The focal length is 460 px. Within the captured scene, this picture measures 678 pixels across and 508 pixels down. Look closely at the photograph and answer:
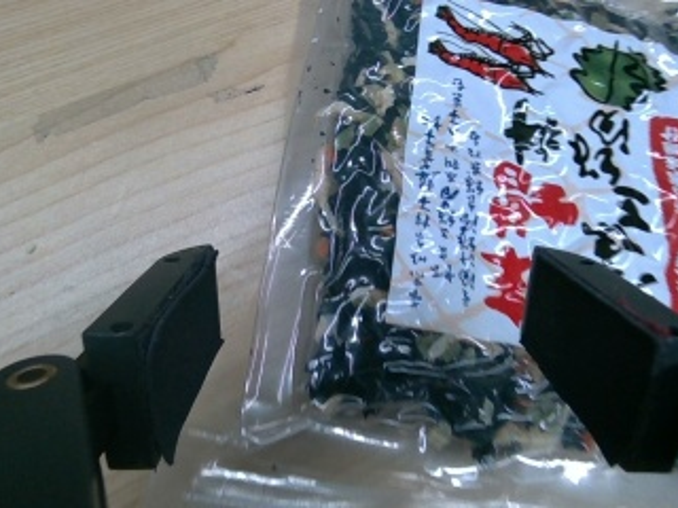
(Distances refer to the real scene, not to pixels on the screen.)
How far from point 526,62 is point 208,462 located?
157 mm

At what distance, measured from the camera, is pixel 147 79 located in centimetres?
15.2

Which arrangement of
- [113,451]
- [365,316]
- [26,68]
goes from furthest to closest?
[26,68] > [365,316] > [113,451]

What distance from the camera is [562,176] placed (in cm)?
14.0

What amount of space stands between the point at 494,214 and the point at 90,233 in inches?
4.67

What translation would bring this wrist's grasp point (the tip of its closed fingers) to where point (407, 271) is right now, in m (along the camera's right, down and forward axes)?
(0.012, -0.003, 0.012)

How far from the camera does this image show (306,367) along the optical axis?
0.120 m

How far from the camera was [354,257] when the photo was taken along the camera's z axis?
0.414ft

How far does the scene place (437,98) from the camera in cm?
14.5

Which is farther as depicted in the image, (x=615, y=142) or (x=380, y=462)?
(x=615, y=142)

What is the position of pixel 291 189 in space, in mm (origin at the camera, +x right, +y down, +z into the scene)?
(-15, -20, 142)

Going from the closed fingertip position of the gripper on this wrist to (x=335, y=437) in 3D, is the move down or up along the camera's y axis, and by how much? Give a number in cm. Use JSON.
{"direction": "down", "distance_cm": 4.2}

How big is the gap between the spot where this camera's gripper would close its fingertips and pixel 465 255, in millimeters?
33

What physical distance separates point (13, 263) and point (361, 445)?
110 mm

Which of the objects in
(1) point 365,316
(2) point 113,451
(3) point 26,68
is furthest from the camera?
(3) point 26,68

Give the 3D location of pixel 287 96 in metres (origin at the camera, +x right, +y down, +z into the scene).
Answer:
(-0.018, -0.054, 0.157)

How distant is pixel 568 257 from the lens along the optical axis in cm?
9.1

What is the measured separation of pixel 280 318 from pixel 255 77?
3.38 inches

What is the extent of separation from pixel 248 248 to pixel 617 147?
0.120 metres

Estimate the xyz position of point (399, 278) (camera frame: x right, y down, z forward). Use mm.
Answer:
(16, 7, 125)

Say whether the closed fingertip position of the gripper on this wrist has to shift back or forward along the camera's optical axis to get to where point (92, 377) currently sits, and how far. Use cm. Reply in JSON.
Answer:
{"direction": "back", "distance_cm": 4.9}

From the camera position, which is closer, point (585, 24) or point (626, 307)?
point (626, 307)

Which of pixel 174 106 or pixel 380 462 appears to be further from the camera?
pixel 174 106

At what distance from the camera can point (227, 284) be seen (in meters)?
0.135

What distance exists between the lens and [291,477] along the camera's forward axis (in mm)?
121

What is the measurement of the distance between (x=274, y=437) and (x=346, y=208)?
0.066 meters

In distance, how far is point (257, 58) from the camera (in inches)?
6.31
